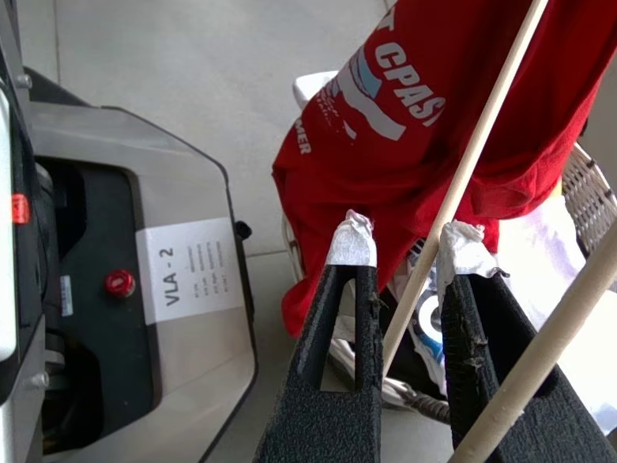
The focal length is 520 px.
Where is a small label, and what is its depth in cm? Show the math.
Position in the image: (190, 276)
Edge pixels: (140, 277), (237, 262)
Size in pixels = √((237 - 140)² + (277 - 262)²) = 98 px
True size ≈ 9.9 cm
Distance from the camera = focal length · true size / size in pixels = 520 · 9.9 / 98 = 52.5 cm
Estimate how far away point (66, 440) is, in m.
0.491
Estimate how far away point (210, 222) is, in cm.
55.9
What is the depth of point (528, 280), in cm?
48.8
